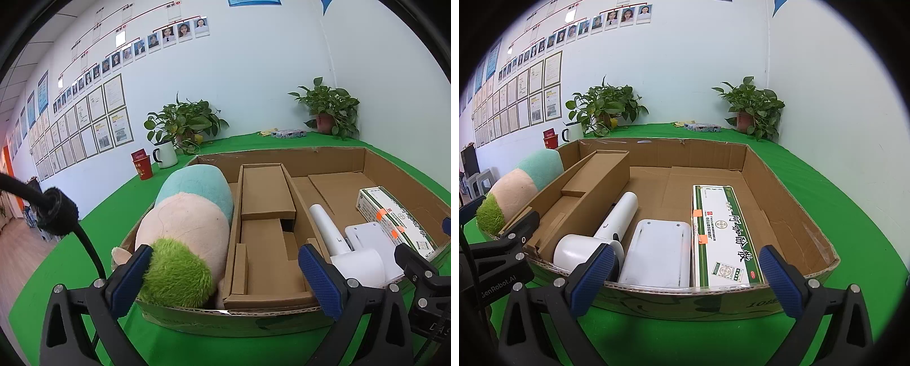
From this vantage point, how far off is the white hair dryer located at (x=338, y=242)?
(A) 158 mm (B) 35 mm (C) 74 mm (D) 17 mm
=> (A)
distance camera the spot at (x=367, y=179)
(A) 329 mm (B) 1356 mm (C) 2753 mm (D) 668 mm
=> (A)
Quick one: depth of the spot at (x=174, y=246)?
(A) 51 mm (B) 106 mm
=> (B)
Tell me how far it is between the shallow cardboard box located at (x=282, y=158) and the white mug located at (x=166, y=154).
(A) 233 mm (B) 109 mm (C) 498 mm
=> (C)
As seen in the photo, which lies farther from the camera: the cardboard insert located at (x=265, y=220) or the plush toy located at (x=189, y=222)?
(A) the plush toy (B) the cardboard insert
=> (B)
Who is nearer to the camera, the red cup located at (x=142, y=166) or the small printed box located at (x=287, y=133)?
(A) the red cup (B) the small printed box
=> (A)
